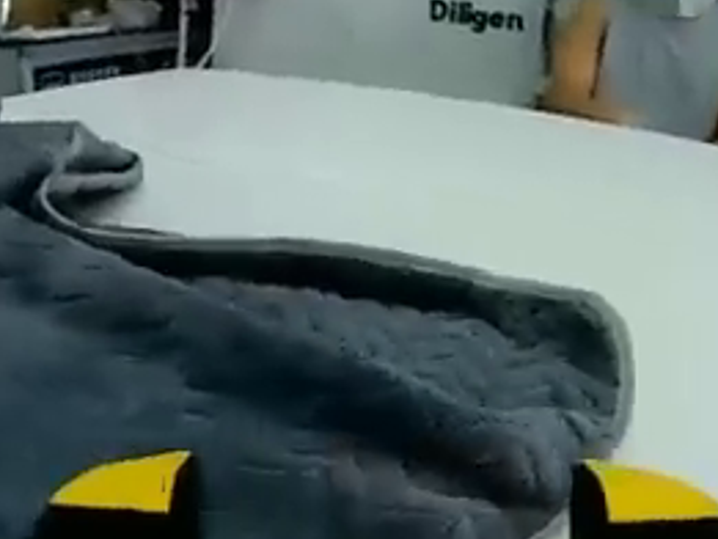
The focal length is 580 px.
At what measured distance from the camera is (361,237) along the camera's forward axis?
41.0 centimetres

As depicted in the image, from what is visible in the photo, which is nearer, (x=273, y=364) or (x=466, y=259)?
(x=273, y=364)

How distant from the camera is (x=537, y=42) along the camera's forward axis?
2.34m

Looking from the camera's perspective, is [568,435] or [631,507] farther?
[568,435]

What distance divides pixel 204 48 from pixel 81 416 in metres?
2.87

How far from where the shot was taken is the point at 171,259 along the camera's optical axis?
320 millimetres

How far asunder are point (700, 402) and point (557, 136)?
606 mm

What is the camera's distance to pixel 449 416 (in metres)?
0.21

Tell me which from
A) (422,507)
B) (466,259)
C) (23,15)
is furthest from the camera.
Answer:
(23,15)

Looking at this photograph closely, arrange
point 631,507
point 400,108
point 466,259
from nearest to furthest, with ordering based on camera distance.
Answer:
point 631,507
point 466,259
point 400,108

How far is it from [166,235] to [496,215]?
26.5 cm

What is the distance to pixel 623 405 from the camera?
235mm

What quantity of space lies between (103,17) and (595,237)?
9.618ft

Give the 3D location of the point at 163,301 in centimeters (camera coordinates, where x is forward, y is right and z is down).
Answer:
(26.2, -9.1, 1.7)

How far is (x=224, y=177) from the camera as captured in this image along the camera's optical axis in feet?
1.70

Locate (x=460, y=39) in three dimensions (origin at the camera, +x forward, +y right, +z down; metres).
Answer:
(2.447, 0.460, -1.035)

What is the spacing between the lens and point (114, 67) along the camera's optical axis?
2.35 meters

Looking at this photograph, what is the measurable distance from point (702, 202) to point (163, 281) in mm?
538

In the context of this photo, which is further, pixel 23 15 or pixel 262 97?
pixel 23 15

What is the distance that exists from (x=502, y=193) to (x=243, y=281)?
0.29 metres

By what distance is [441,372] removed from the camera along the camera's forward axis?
25.8 cm

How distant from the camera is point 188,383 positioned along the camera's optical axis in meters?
0.24

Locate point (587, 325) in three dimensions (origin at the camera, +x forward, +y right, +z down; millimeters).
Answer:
(276, 114, 31)
